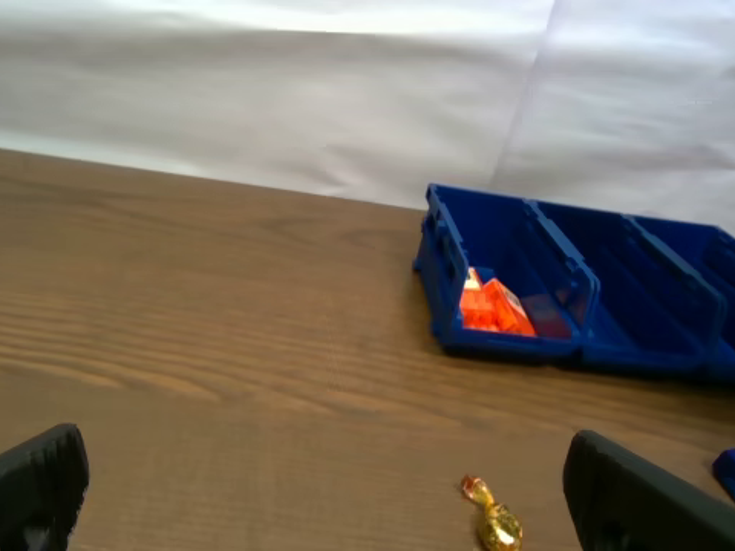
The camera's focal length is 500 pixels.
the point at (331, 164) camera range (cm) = 58.1
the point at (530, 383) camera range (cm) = 38.7
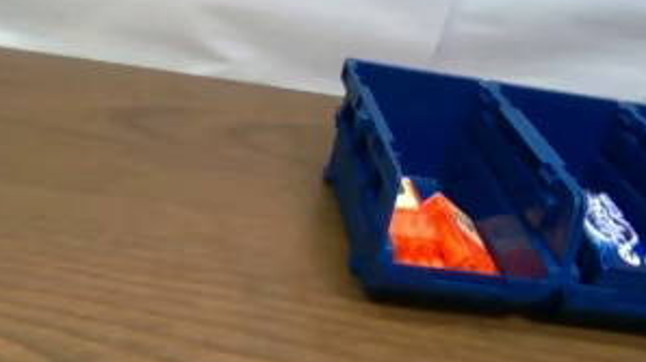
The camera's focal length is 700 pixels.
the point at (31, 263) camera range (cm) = 35.0
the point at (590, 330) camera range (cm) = 42.5
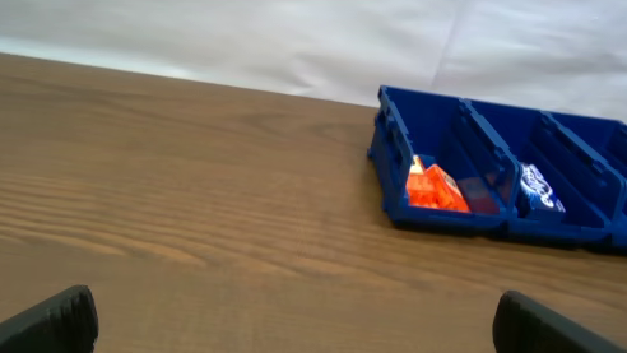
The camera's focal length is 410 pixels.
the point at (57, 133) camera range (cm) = 42.2
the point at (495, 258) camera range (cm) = 38.5
